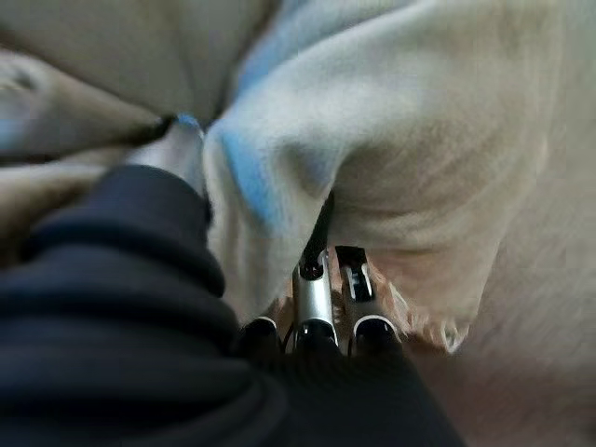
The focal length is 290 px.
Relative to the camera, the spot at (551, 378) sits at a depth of 238 mm.
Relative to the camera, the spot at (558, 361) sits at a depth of 238 mm.
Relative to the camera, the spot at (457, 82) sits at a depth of 85 mm.
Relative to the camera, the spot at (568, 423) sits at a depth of 229 mm.
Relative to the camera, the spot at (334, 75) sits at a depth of 77 mm.
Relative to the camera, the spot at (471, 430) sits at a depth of 251 mm.
